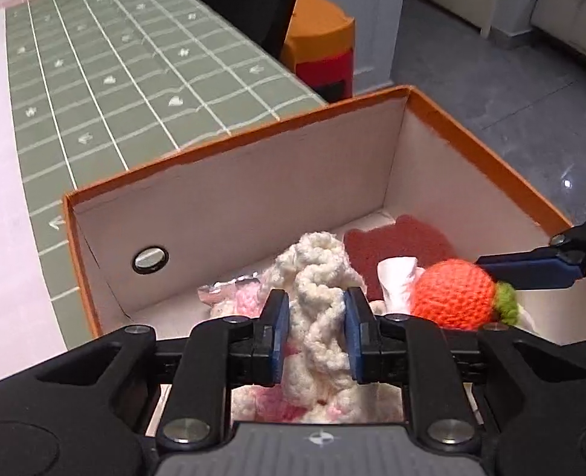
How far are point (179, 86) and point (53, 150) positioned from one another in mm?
150

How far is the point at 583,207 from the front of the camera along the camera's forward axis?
137.8cm

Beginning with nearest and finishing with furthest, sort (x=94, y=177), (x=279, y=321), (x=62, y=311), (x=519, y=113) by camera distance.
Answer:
(x=279, y=321), (x=62, y=311), (x=94, y=177), (x=519, y=113)

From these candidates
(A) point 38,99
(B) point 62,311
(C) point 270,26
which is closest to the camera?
(B) point 62,311

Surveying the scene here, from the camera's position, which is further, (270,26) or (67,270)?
(270,26)

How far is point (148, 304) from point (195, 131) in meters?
0.184

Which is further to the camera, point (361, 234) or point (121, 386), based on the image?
point (361, 234)

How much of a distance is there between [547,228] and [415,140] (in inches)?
4.30

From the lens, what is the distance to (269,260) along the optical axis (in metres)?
0.308

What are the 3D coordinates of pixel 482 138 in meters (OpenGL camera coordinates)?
(0.728, 0.376, -1.599)

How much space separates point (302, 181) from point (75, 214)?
0.439 ft

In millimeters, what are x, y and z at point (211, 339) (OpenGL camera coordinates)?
(-18, -22, -96)

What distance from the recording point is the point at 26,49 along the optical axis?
0.526 meters

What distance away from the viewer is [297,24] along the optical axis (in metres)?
0.918

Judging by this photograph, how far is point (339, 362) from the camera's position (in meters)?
0.141

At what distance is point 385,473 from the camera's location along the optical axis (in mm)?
55

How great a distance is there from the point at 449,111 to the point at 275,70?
1.429 meters

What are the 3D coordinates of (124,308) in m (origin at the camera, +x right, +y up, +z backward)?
(-0.108, -0.047, -0.272)

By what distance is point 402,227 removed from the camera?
0.970 ft

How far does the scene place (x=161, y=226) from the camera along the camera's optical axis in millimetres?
239

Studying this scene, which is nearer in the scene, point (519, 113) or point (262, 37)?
point (262, 37)

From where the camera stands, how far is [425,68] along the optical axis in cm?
190.1

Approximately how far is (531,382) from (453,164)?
209 millimetres
